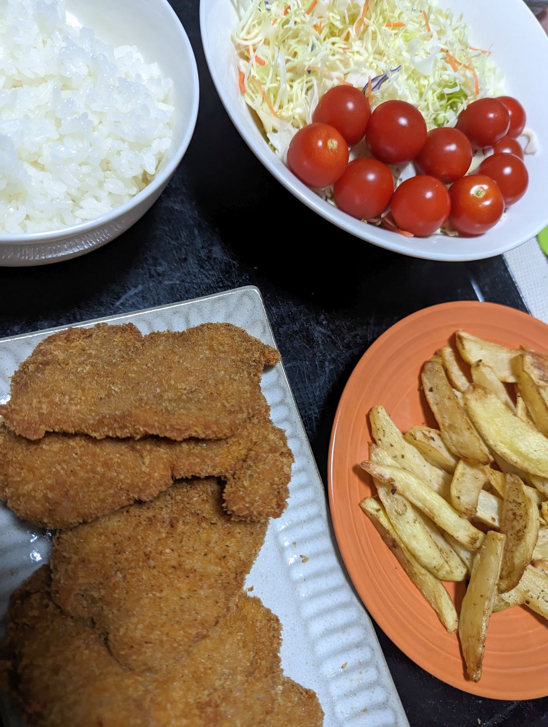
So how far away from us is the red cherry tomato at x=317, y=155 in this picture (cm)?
The depth is 28.4 centimeters.

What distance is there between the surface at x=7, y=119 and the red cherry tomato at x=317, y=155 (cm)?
The distance is about 12.6 centimeters.

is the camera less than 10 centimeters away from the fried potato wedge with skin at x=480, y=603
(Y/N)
N.

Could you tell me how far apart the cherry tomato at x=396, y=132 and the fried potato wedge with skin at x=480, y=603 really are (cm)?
approx 21.0 centimeters

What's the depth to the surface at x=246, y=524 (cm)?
26.6 centimeters.

